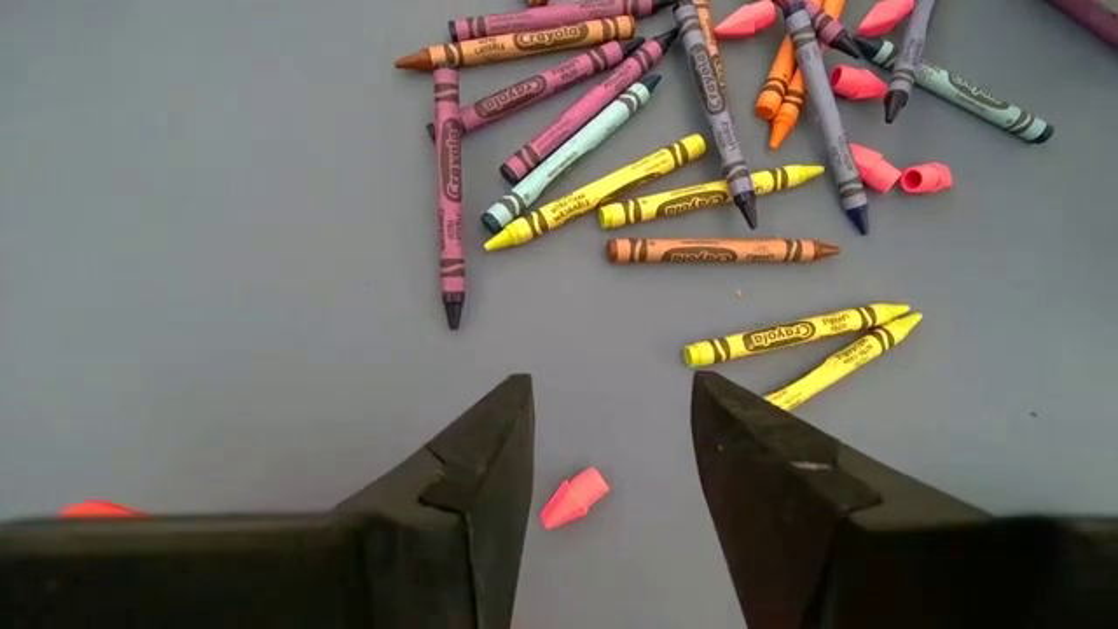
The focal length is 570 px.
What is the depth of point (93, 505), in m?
0.18
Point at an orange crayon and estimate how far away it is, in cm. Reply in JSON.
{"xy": [626, 250], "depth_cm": 20.6}
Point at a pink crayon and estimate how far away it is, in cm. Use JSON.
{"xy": [545, 84], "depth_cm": 21.1}
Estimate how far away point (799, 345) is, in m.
0.22
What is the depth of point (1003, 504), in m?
0.22
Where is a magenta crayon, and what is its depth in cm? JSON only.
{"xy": [647, 58], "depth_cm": 21.6}
